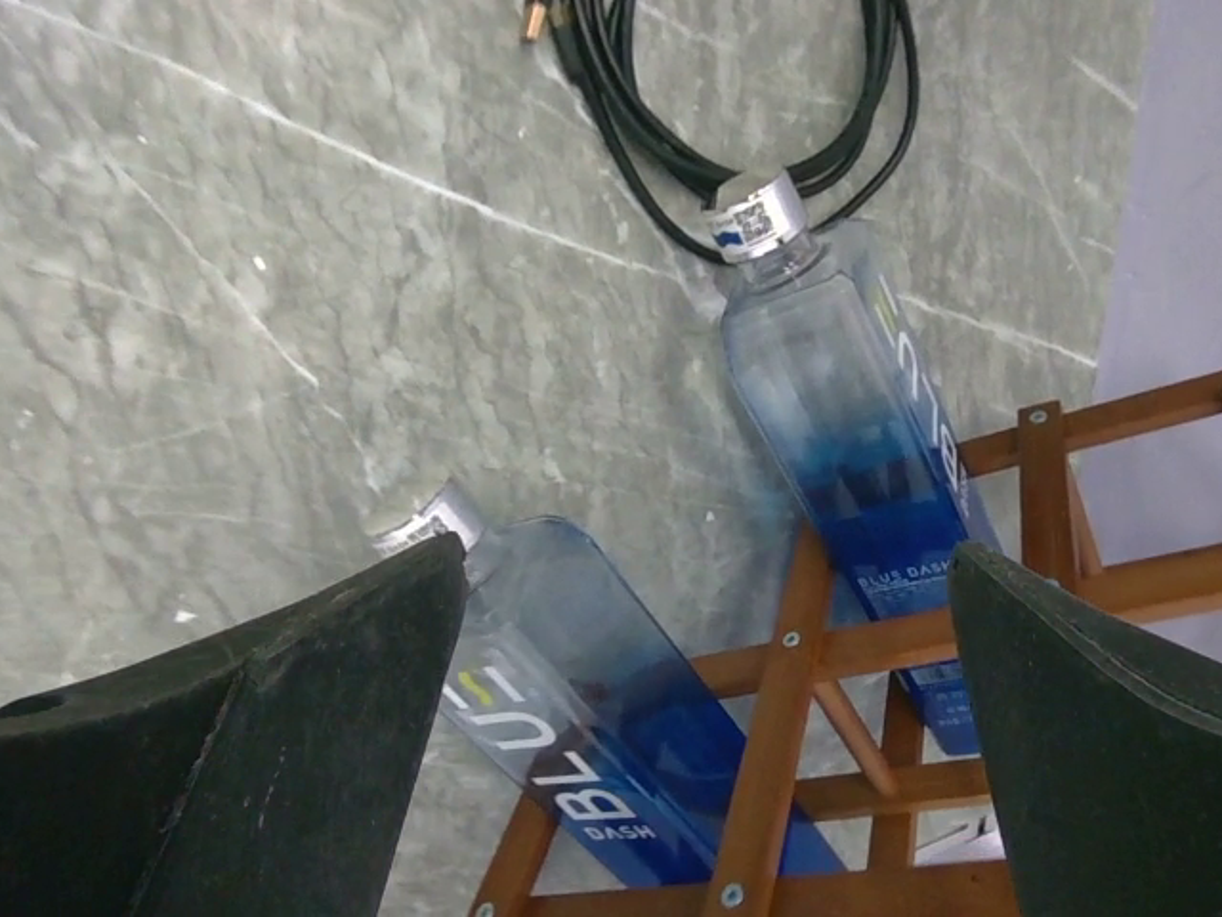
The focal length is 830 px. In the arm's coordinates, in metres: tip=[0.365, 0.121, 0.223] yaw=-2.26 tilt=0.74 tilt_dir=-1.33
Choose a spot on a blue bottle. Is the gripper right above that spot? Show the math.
Blue bottle: at (579, 702)
Going straight down, the gripper lands at: (459, 361)
Gap right in the image ≈ 0.008 m
Gap up in the image ≈ -0.098 m
Image right, in the arm's axes = (cos(yaw), sin(yaw)) = (cos(-2.26), sin(-2.26)) = (-0.636, -0.772)
Image up, in the arm's axes = (-sin(yaw), cos(yaw)) = (0.772, -0.636)
Move = gap right × image right + gap up × image up = 0.008 × (-0.636, -0.772) + (-0.098) × (0.772, -0.636) = (-0.081, 0.056) m
Goal = tip + move = (0.365, 0.121) + (-0.081, 0.056) = (0.284, 0.177) m
Distance to move = √((-0.081)² + 0.056²) = 0.098 m
Lined up (within 0.02 m)? 0.098 ≥ 0.02, so no
